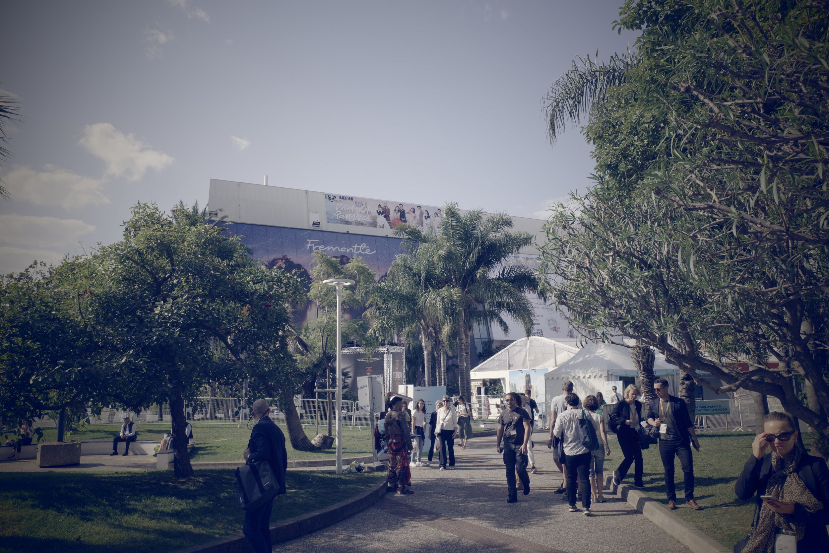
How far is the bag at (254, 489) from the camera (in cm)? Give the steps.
Endpoints: (254, 462), (253, 510)
Actual size ≈ 45.0 cm
Size in pixels = sqrt((254 - 253)^2 + (510 - 462)^2) = 48 px
Focal length ≈ 640 px
Distance from the camera = focal length * actual size / size in pixels = 640 * 45.0 / 48 = 600.0 cm
